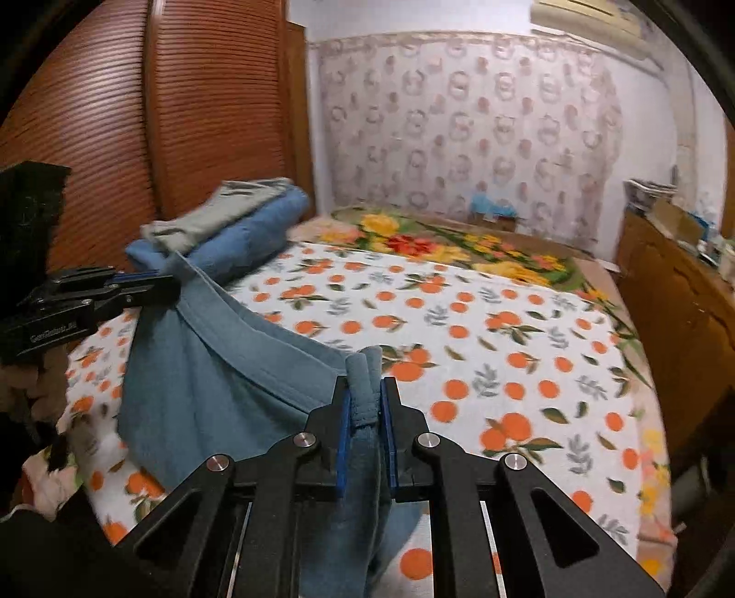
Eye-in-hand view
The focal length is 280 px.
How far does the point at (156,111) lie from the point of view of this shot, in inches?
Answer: 21.3 in
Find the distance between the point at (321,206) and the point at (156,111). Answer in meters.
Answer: 1.594 m
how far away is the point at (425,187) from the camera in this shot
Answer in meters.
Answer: 1.676 m
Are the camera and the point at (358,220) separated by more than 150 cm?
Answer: no
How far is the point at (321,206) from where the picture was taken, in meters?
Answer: 2.087 m
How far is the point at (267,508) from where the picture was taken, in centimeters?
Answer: 5.1 cm
